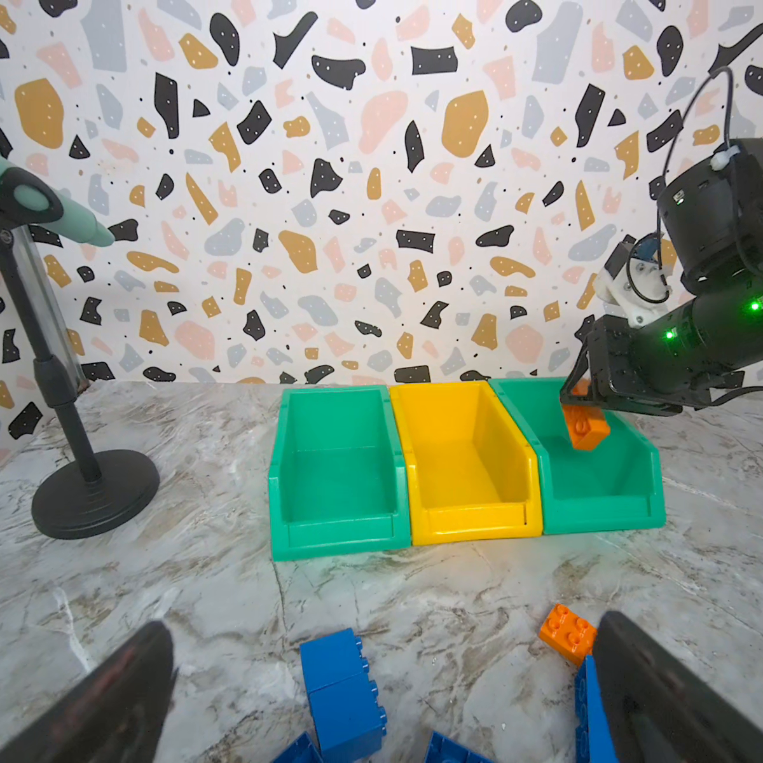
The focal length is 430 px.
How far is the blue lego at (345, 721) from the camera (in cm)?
25.4
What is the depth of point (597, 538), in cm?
41.6
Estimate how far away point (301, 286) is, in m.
0.615
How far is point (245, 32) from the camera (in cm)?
48.2
